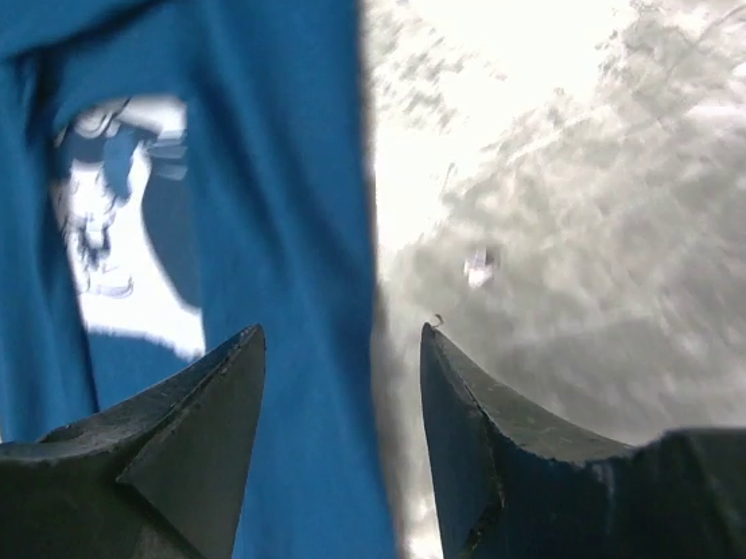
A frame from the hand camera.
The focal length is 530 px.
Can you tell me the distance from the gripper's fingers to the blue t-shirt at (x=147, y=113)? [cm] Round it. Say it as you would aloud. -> Fourteen centimetres.
